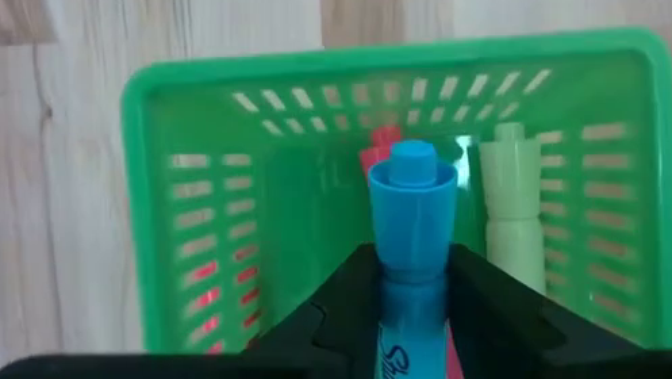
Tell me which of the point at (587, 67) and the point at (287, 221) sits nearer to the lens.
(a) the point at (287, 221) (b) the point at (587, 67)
b
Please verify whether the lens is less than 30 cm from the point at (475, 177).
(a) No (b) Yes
b
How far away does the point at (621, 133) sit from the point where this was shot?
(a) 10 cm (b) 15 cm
a
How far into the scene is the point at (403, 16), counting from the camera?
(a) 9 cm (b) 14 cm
b
